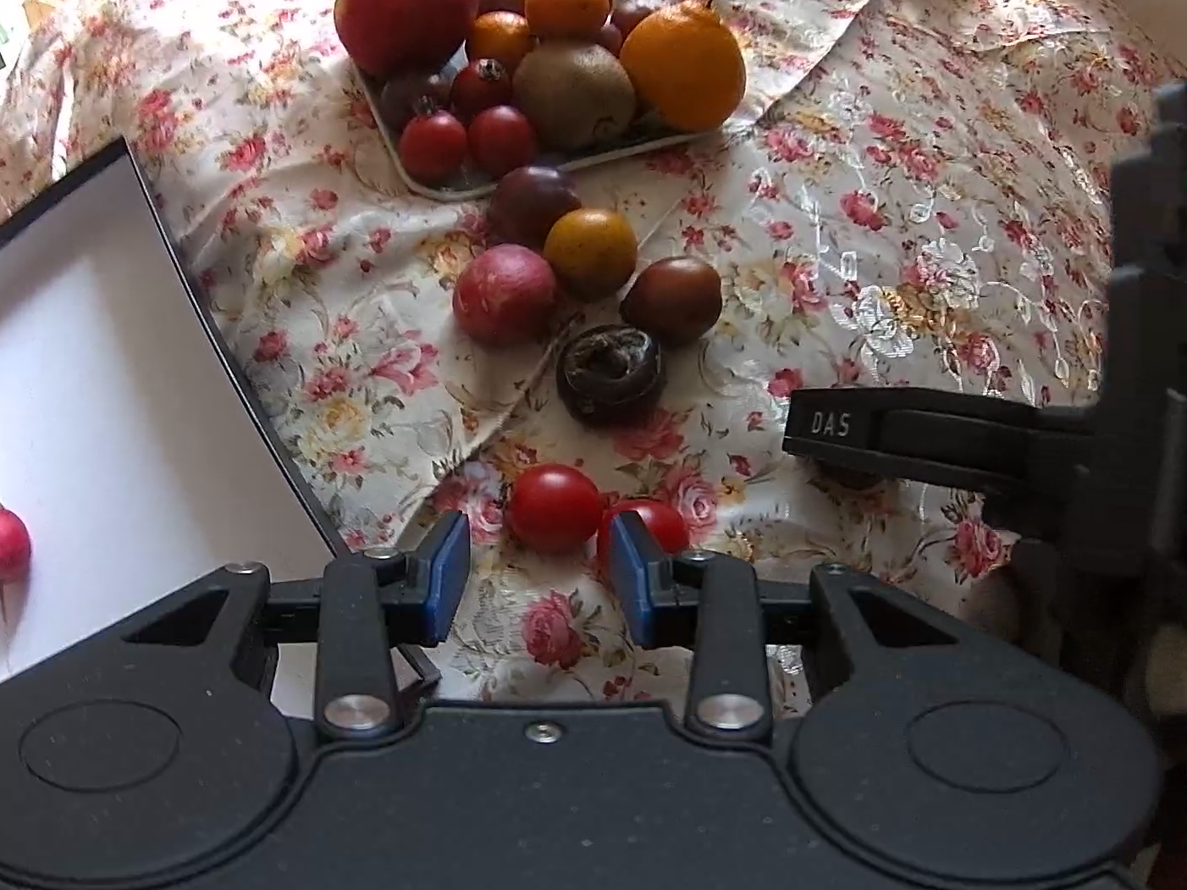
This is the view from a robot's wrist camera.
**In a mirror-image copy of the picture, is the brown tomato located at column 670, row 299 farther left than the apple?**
Yes.

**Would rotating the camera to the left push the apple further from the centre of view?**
No.

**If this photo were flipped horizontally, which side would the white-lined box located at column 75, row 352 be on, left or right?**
Right.

